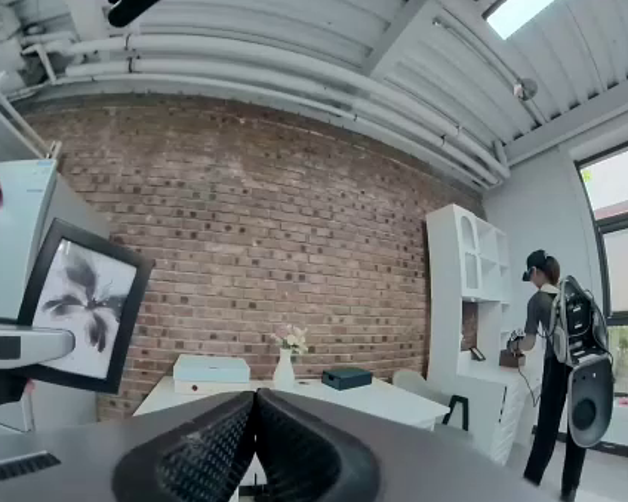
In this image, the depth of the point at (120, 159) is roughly 40.5 inches.
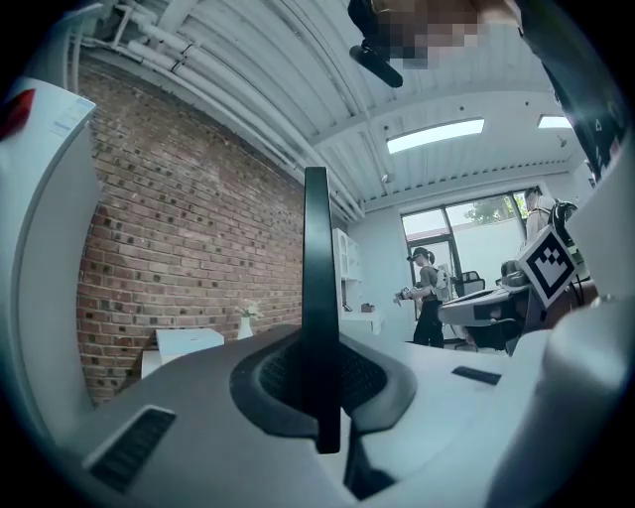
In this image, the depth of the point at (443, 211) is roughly 104.4 inches.
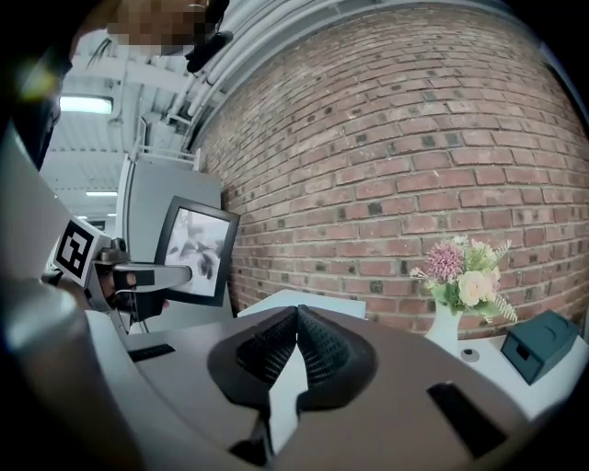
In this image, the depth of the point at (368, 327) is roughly 2.8 inches.
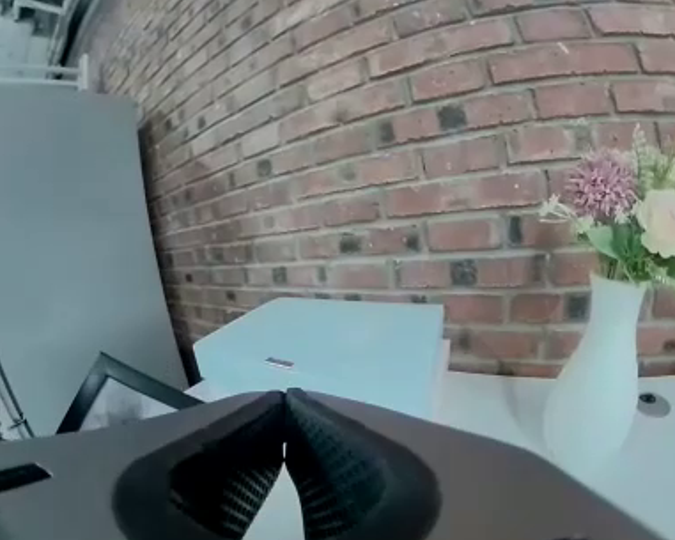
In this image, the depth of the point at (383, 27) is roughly 14.5 inches.
